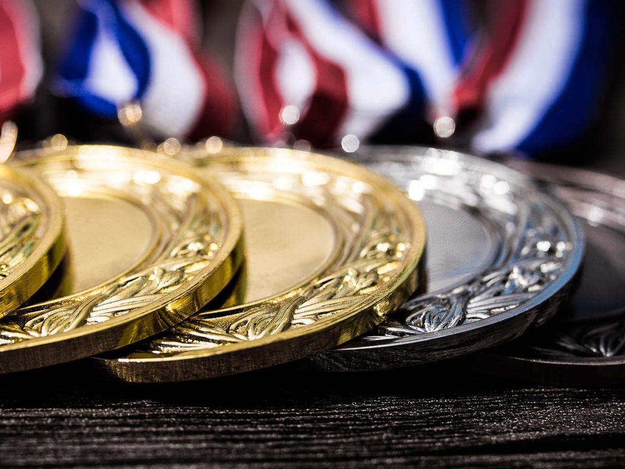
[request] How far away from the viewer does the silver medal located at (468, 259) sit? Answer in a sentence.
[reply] Measured from the camera, the silver medal located at (468, 259) is 8.2 inches away.
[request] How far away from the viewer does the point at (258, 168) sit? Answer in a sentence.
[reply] Measured from the camera, the point at (258, 168) is 9.1 inches away.
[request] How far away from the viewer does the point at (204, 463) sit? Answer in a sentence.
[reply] Measured from the camera, the point at (204, 463) is 7.1 inches away.
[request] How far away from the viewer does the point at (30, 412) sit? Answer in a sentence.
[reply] Measured from the camera, the point at (30, 412) is 7.4 inches away.
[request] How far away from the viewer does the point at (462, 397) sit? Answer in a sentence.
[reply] Measured from the camera, the point at (462, 397) is 7.5 inches away.
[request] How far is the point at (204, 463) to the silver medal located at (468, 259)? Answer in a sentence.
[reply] The distance separating the point at (204, 463) and the silver medal located at (468, 259) is roughly 2.3 inches.
